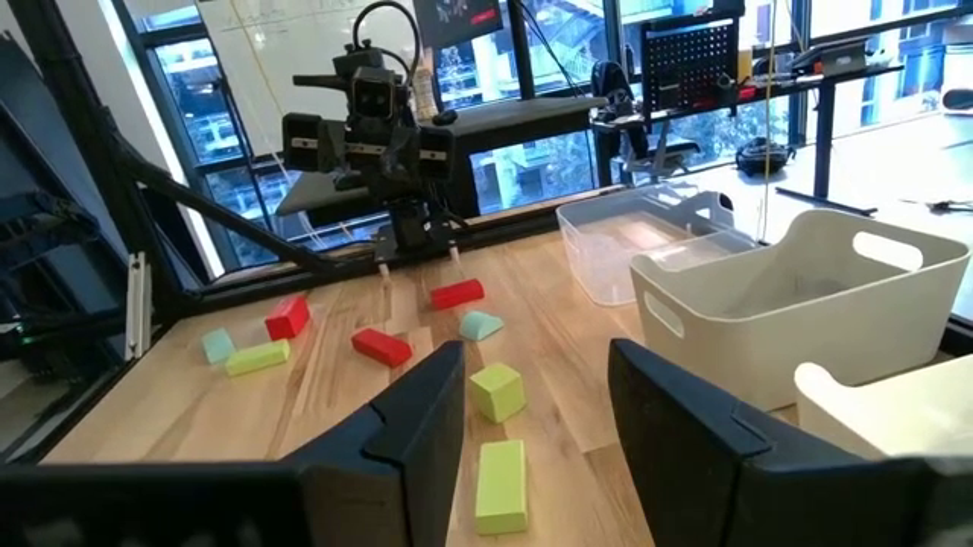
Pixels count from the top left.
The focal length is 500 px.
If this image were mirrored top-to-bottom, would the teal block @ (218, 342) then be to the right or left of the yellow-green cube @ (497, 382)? left
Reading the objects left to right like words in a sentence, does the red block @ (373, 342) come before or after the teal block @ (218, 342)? after
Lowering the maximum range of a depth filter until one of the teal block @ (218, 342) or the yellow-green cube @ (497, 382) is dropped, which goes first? the teal block
